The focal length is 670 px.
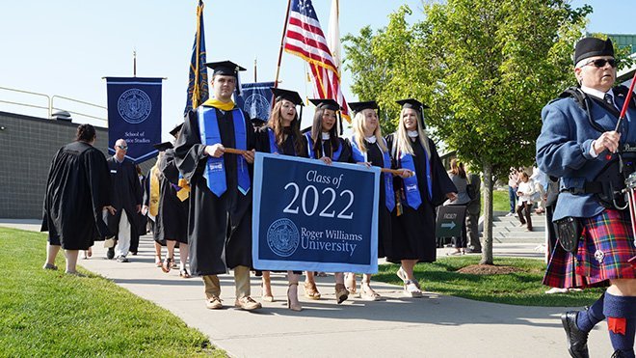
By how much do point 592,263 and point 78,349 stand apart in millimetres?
3012

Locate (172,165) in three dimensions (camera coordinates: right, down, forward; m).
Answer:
(-1.42, -0.13, 6.59)

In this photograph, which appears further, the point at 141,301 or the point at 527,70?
the point at 527,70

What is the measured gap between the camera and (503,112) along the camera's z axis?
361 inches

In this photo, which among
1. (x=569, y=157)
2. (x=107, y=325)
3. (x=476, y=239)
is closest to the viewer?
(x=569, y=157)

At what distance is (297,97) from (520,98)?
3773 mm

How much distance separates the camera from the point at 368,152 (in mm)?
7297

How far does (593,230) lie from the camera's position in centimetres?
380

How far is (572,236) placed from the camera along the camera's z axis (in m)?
3.87

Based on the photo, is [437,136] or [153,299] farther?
[437,136]

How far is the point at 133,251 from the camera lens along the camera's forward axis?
1233 centimetres

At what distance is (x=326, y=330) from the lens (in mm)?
5066

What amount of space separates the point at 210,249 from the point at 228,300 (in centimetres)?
94

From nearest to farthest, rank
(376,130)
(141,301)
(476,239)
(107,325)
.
(107,325)
(141,301)
(376,130)
(476,239)

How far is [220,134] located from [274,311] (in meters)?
1.67

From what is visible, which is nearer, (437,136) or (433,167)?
(433,167)

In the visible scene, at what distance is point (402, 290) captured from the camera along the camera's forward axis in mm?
7824

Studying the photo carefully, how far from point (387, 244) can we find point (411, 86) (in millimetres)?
3441

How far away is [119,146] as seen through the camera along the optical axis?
458 inches

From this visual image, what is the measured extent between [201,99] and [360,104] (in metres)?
4.51

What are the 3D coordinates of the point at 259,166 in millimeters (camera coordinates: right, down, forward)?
(-531, -114, 6117)

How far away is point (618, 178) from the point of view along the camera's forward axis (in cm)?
377

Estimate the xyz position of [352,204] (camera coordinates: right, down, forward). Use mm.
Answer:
(343, 251, 6734)
